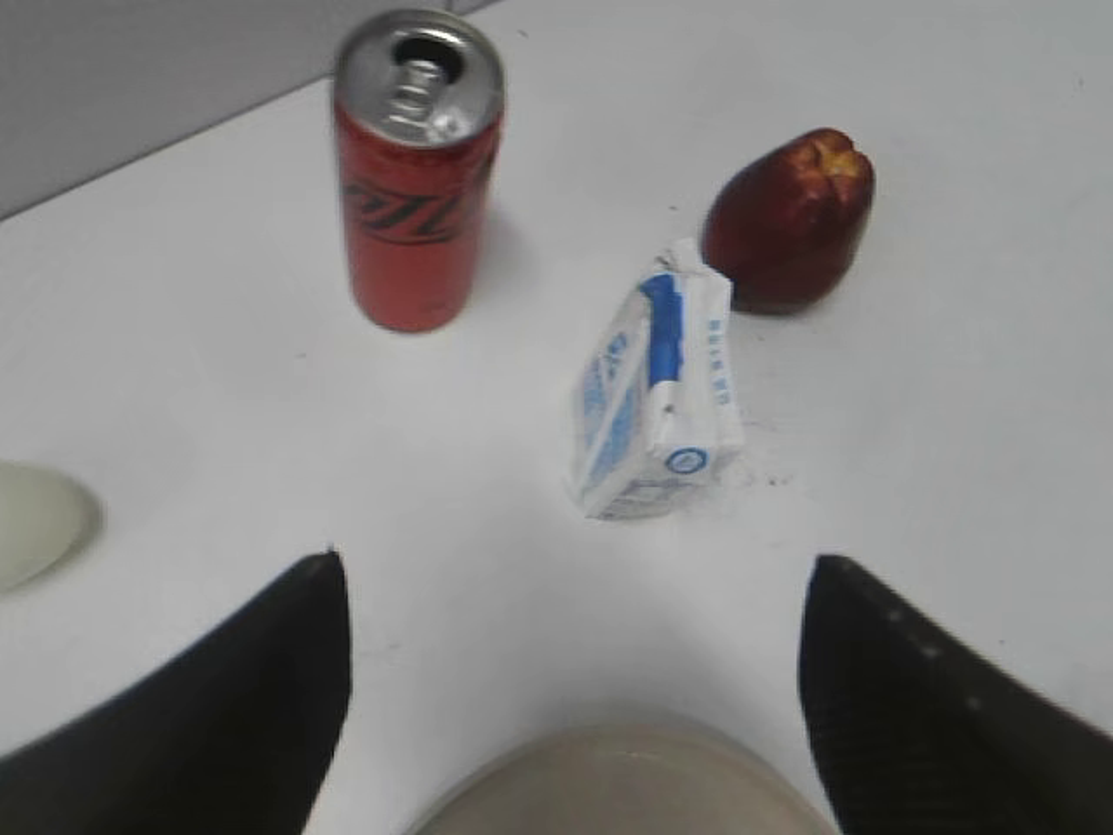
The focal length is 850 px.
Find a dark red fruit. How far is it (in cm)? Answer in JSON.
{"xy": [786, 220], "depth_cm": 37.5}
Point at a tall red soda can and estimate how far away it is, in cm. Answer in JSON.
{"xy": [414, 173], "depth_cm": 28.1}
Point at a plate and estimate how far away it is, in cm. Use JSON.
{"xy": [625, 790], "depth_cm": 31.7}
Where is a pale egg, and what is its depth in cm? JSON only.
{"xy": [32, 524], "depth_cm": 32.8}
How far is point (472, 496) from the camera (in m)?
0.369
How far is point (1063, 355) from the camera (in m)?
0.462
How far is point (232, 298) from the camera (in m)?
0.376
